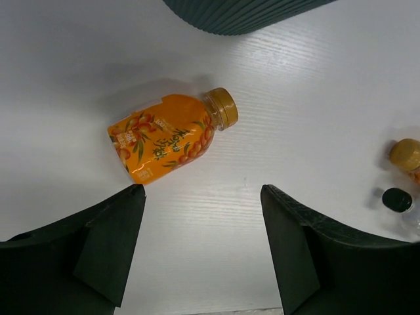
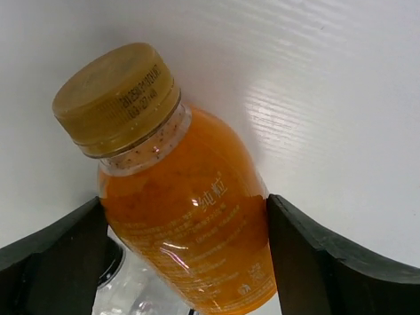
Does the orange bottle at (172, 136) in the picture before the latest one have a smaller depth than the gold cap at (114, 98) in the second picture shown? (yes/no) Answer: No.
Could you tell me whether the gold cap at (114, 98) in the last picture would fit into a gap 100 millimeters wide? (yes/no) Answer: Yes.
